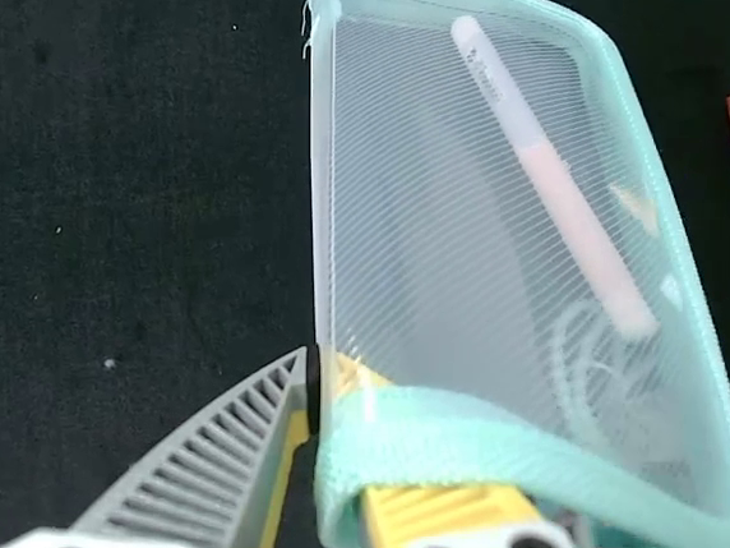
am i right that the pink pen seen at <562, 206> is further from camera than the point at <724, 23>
No
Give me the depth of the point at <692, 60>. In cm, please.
24.8
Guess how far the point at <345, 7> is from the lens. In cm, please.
20.2
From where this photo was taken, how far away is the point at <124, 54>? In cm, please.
23.6
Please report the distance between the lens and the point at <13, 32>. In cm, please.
23.3
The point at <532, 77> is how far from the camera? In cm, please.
20.7
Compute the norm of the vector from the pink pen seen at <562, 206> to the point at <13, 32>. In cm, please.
22.5
